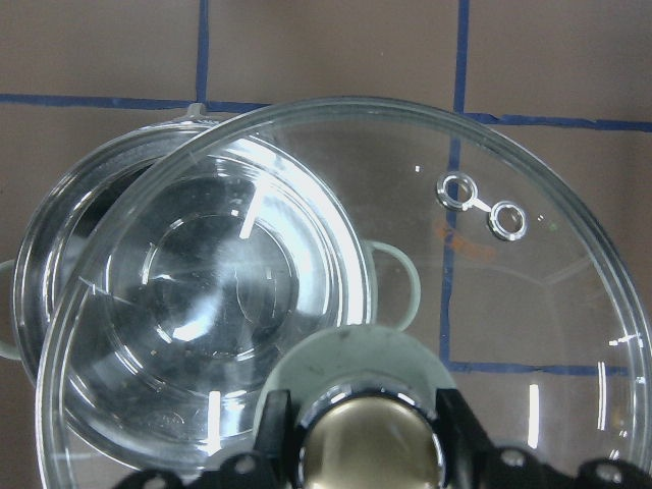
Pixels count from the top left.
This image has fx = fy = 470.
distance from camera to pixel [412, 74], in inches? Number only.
17.5

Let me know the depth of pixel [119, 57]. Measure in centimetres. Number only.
43.7

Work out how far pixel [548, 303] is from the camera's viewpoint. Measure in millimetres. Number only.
457

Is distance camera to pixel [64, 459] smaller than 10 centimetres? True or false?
false

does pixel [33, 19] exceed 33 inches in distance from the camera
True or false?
false

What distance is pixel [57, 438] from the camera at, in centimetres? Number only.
18.6

